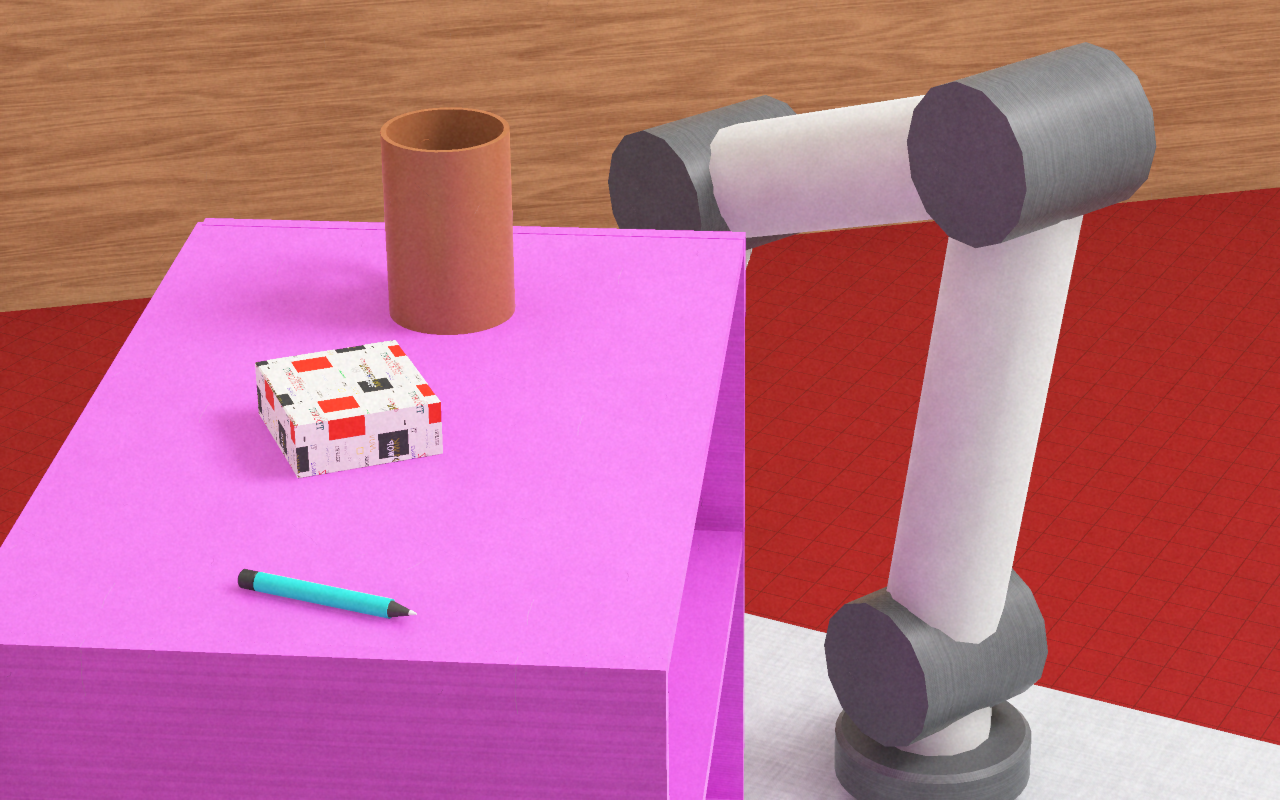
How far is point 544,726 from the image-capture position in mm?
1366

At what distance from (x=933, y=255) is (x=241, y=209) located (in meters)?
1.08

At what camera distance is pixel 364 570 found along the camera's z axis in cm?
143.4

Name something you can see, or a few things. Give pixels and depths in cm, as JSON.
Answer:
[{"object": "pen", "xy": [322, 594], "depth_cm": 139.9}, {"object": "box", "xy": [348, 408], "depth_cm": 152.3}]

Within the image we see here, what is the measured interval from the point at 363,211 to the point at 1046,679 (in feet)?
5.09

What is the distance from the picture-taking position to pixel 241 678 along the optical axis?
1.37 meters

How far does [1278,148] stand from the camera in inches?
201.03

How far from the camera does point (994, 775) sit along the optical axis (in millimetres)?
1942

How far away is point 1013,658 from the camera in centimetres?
194.1

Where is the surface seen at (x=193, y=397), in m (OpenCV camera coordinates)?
(-0.231, -0.001, 1.607)

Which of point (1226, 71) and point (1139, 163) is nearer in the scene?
point (1139, 163)

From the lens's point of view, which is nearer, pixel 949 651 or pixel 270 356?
pixel 270 356

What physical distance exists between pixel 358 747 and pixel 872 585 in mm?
2575

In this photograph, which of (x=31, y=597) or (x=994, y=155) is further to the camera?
(x=994, y=155)

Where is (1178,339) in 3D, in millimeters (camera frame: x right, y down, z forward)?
(794, -89, 4589)

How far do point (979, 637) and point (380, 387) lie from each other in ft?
1.73

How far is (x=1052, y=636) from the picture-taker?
3.80 metres

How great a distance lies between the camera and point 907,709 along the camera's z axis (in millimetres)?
1919
